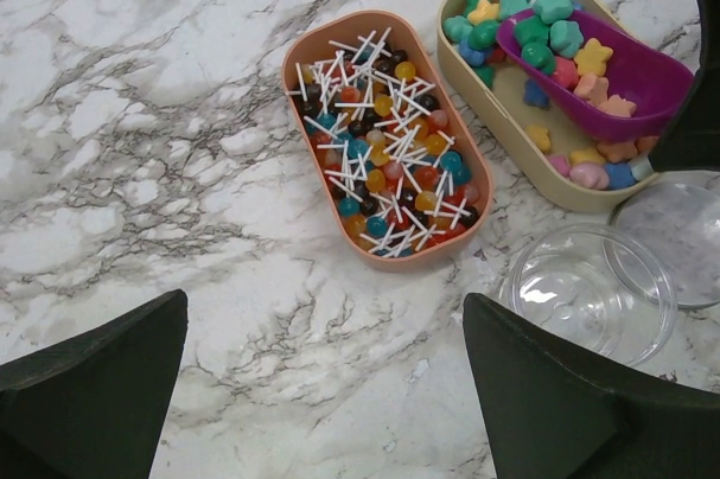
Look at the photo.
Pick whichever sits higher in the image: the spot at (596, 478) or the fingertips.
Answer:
the fingertips
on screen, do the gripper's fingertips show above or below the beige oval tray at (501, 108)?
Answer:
below
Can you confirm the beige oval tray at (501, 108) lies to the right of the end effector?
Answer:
yes
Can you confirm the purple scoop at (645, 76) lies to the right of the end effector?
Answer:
yes
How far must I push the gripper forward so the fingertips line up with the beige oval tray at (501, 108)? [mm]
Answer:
184 millimeters
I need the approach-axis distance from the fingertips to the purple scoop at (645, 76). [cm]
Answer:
18.0 centimeters
